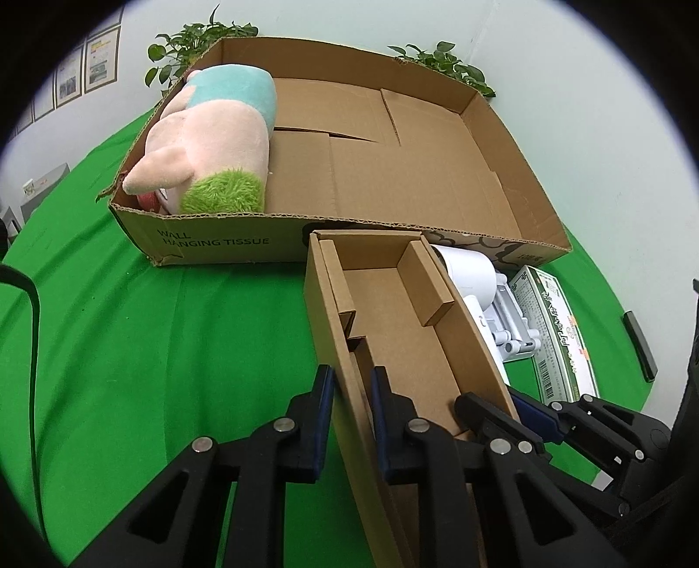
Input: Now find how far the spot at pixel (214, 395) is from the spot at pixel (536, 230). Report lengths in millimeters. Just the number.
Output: 387
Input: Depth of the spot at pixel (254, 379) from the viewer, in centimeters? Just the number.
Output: 14.9
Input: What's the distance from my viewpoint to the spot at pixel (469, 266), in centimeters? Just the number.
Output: 18.1
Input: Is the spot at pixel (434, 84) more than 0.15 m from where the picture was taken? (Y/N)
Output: Y
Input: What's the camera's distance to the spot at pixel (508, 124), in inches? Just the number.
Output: 26.7
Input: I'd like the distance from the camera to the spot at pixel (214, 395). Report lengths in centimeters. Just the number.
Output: 13.6
